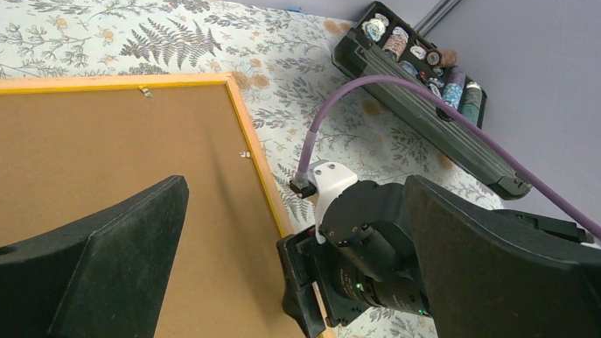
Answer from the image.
Question: Should the end effector go left or right so it's aligned with the brown board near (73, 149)?
Answer: left

Question: How far does the arm still need to advance before the fingertips are even with the brown board (centimeters)? Leave out the unit.
Answer: 17.5

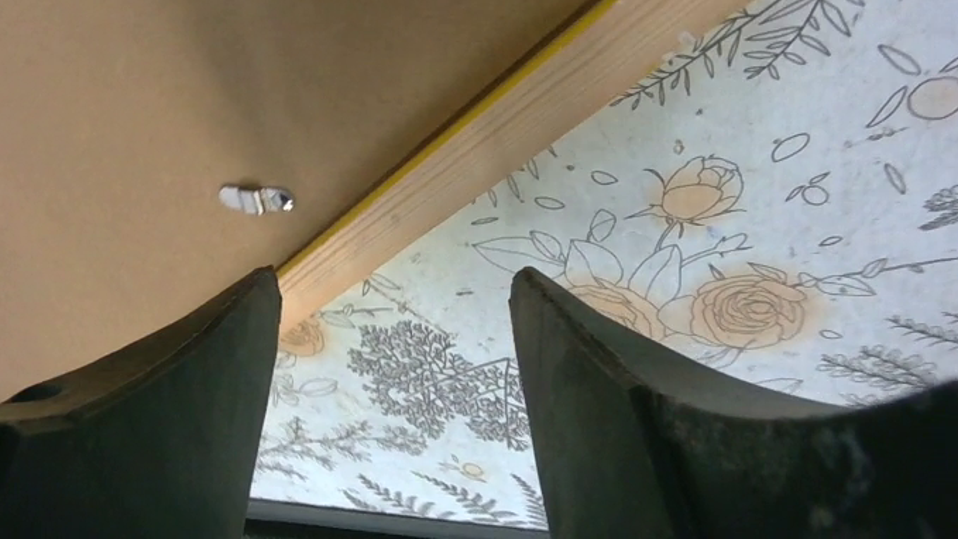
Question: Should the end effector go left or right so it's aligned with the brown board near (103, 37)?
Answer: left

Question: How far does the arm still need to advance before the fingertips are even with the small metal clip near (249, 199) (centimeters)? Leave out the unit.
Answer: 3.6

